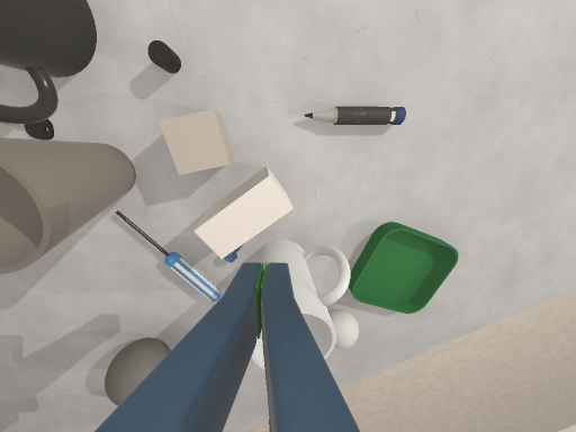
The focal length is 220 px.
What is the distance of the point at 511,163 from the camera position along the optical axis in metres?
0.263

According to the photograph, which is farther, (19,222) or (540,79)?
(540,79)

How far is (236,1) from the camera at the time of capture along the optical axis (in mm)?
177

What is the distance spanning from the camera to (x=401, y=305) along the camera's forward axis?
12.47 inches

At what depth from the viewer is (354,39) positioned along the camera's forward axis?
197 millimetres

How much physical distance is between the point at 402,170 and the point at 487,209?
139mm

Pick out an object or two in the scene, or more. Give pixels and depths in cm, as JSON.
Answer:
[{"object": "block", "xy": [243, 213], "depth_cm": 18.8}, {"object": "tray", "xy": [401, 268], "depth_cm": 29.6}, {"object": "bulb", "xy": [344, 329], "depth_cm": 27.3}, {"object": "cup", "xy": [56, 191], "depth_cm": 11.9}, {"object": "screwdriver", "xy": [182, 268], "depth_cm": 24.0}, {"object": "cube", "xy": [197, 141], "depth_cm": 17.3}]

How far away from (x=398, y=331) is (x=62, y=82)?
19.18 inches

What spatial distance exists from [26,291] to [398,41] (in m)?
0.458

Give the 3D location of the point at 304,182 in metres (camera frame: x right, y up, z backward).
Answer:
(0.018, 0.036, -0.239)

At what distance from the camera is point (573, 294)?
5.858ft

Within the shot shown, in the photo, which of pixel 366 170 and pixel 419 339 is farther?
pixel 419 339

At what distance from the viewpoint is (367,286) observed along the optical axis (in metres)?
0.300

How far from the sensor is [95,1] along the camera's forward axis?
16.7 cm

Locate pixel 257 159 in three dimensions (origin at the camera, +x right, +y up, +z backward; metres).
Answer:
(-0.031, 0.057, -0.224)

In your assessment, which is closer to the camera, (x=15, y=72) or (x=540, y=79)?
(x=15, y=72)

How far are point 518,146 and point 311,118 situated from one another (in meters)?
0.247

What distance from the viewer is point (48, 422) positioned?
31.9 cm
